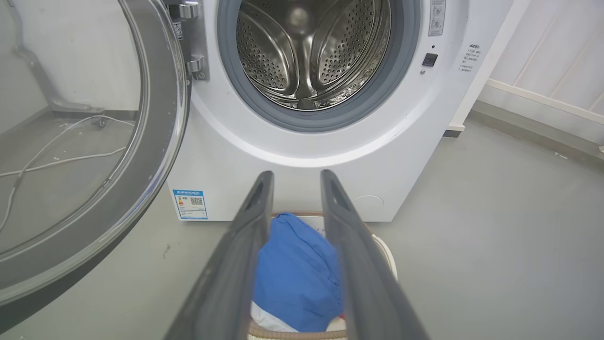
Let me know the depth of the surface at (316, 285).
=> 45 cm
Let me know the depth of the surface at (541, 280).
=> 63 cm
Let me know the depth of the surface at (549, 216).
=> 84 cm
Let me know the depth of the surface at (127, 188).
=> 28 cm
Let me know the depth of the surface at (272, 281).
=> 44 cm
